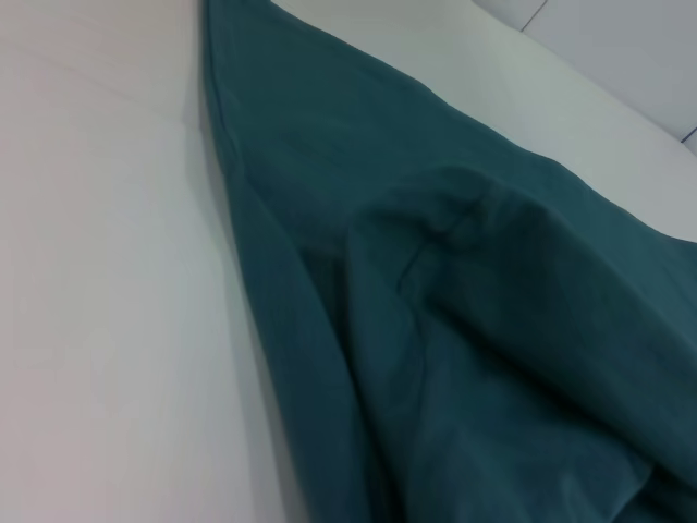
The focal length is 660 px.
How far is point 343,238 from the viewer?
0.307 meters

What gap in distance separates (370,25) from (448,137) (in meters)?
0.140

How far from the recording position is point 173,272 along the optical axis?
9.33 inches

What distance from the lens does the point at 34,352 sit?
0.186 meters

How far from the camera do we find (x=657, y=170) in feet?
2.698

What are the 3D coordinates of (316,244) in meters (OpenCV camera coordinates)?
(-0.011, -0.009, 0.294)

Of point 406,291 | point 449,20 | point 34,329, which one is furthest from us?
point 449,20

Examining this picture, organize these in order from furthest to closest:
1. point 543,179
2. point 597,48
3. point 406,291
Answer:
point 597,48, point 543,179, point 406,291

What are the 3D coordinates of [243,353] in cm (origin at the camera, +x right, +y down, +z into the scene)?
(-3.4, 3.1, 23.0)

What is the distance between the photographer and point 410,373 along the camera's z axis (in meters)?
0.264

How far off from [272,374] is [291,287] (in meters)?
0.041

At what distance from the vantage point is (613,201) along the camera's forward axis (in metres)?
0.621

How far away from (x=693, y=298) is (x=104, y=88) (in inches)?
19.19

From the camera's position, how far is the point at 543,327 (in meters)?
0.281

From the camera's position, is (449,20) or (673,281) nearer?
(673,281)

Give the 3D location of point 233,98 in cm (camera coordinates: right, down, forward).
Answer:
(-5.4, -8.5, 33.7)

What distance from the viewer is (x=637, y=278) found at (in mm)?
515

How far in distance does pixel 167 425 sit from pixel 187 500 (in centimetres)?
2.3

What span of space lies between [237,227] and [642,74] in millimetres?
889

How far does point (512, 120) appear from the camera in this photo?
0.606m

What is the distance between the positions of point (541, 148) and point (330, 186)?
32.9 cm

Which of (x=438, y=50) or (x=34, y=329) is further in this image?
(x=438, y=50)

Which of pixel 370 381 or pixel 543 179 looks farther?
pixel 543 179
